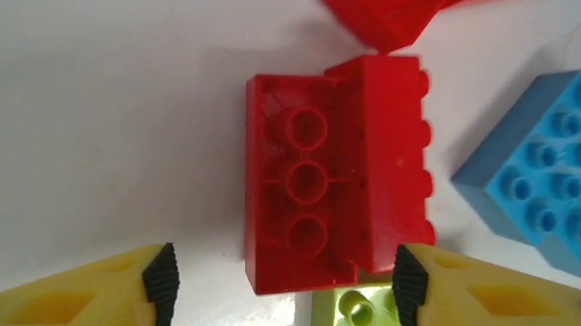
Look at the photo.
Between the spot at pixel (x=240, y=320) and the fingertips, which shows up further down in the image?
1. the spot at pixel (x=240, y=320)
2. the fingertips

1

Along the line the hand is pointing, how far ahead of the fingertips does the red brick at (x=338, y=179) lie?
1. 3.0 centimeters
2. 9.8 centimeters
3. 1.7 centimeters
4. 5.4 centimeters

1

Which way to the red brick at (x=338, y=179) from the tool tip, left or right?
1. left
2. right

2

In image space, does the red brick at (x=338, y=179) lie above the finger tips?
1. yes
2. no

1

